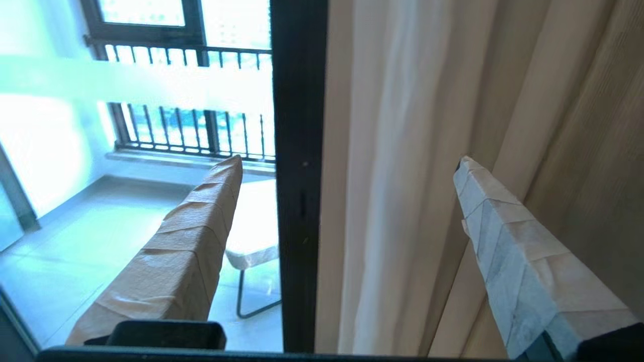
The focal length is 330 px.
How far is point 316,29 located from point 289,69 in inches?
2.81

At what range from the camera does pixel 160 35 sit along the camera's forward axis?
6.811 ft

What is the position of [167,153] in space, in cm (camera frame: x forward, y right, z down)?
(243.9, -119.8, -25.9)

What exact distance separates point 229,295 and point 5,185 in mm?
1469

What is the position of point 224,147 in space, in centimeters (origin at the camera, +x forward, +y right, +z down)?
(240.5, -75.1, -30.2)

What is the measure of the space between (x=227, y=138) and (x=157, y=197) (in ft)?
2.19

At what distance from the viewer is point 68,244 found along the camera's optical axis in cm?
191.7

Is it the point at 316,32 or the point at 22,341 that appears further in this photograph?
the point at 22,341

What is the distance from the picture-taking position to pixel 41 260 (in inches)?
71.21

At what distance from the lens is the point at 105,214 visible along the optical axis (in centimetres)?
216.9

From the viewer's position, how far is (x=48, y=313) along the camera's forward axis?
153.7cm

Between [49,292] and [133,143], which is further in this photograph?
[133,143]

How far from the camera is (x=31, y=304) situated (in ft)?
5.15

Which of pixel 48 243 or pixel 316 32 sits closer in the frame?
pixel 316 32

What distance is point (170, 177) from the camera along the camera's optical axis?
2513 millimetres

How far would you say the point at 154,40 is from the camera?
6.876ft

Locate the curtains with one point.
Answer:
[403,150]

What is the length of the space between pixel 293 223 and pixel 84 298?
1584 millimetres
